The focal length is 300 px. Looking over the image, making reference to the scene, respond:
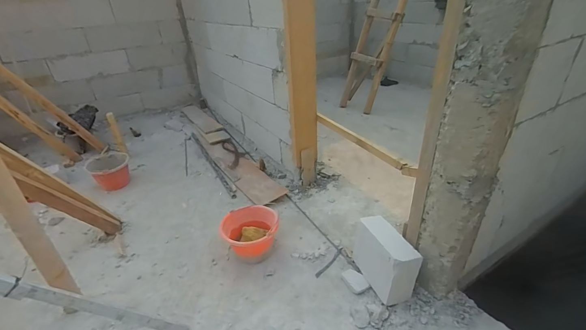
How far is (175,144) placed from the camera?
2.45 meters

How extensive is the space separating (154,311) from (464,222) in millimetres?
1120

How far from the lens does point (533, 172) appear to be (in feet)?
3.62

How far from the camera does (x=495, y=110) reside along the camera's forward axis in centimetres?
71.2

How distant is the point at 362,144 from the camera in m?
1.38

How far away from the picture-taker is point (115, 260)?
1.37 meters

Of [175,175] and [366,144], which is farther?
[175,175]

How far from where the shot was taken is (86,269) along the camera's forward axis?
1324 mm

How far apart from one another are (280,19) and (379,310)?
1344mm

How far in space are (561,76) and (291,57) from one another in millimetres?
1037

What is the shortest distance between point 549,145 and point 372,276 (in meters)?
0.79

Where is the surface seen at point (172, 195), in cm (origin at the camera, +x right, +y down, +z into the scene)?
(-73.6, 18.5, 182.3)

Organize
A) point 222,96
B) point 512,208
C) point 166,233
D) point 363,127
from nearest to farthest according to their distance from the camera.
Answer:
point 512,208
point 166,233
point 363,127
point 222,96

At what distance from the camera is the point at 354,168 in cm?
195.6

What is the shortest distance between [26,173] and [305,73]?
131.0 cm

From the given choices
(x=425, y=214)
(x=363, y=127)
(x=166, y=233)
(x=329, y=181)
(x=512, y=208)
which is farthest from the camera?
(x=363, y=127)

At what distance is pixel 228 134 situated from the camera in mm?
2488

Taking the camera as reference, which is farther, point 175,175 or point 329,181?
point 175,175

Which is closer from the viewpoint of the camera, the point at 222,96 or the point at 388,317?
the point at 388,317

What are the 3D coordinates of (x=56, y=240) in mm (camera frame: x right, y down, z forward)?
(-1204, 383, 1515)

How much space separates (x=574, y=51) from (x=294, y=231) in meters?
1.19

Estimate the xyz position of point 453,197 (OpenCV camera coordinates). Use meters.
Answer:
(0.462, 0.094, 0.860)

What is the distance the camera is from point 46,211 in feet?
5.77
